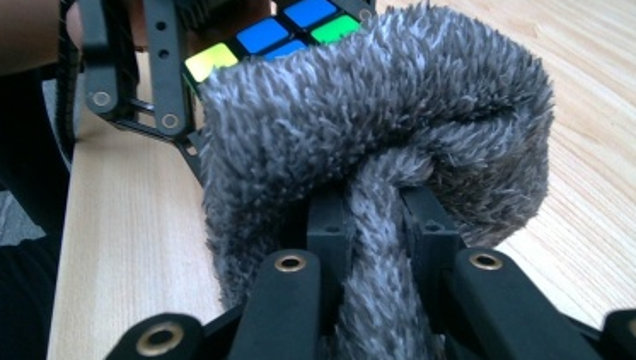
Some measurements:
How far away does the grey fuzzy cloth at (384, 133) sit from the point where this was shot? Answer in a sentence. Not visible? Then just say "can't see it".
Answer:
I'd estimate 8.4 cm.
